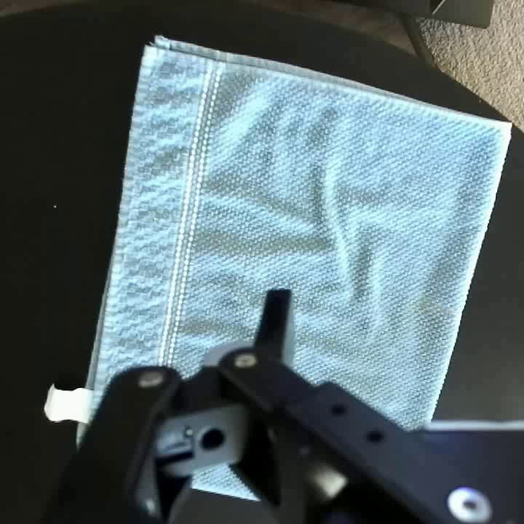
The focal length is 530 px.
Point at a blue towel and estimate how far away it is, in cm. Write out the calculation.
Position in the image: (310, 183)
Edge pixels: (118, 219), (467, 293)
Size in pixels = √((467 − 118)² + (293 − 219)²) = 357 px
Real size ≈ 33.8 cm
Depth = focal length × real size ÷ size in pixels = 530 × 33.8 ÷ 357 = 50.2 cm
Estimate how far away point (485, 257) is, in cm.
52.4
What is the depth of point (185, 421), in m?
0.109
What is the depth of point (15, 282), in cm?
49.1
